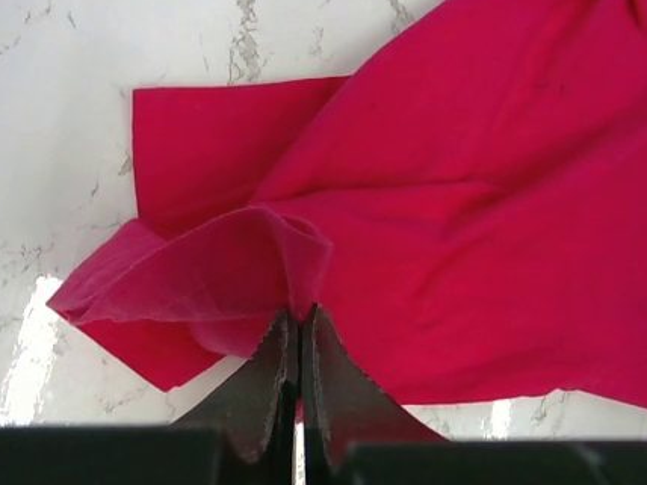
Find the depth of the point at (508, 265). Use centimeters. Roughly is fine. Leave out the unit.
37
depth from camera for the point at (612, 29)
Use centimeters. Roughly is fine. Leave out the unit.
41
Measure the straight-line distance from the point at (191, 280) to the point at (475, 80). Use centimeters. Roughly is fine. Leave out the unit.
24
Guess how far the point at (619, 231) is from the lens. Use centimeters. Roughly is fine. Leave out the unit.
40
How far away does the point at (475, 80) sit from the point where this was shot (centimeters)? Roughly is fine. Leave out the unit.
37
